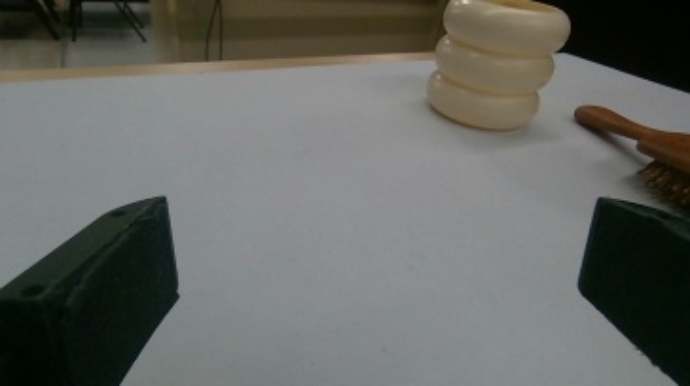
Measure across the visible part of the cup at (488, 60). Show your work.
Physical size ≈ 9.9 cm
Edge pixels: (437, 47), (551, 76)
Apparent size = sqrt((551 - 437)^2 + (76 - 47)^2) = 118 px
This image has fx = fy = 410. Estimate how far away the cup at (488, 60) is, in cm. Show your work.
Depth = focal length * physical size / apparent size = 410 * 9.9 / 118 = 34.4 cm
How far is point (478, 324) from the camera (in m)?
0.182
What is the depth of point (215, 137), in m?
0.305
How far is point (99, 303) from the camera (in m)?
0.063
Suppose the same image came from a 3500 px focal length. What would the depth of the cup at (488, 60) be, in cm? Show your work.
Depth = focal length * physical size / apparent size = 3500 * 9.9 / 118 = 293.6 cm
